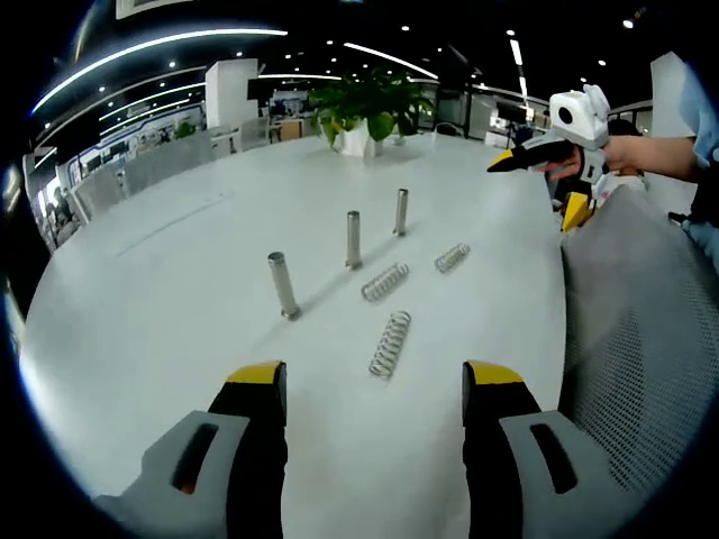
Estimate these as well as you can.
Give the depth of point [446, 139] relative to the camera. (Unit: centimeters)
130.4
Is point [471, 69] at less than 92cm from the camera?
No.
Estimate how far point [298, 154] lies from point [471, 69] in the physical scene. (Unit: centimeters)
187.0
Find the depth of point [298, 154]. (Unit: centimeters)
73.9
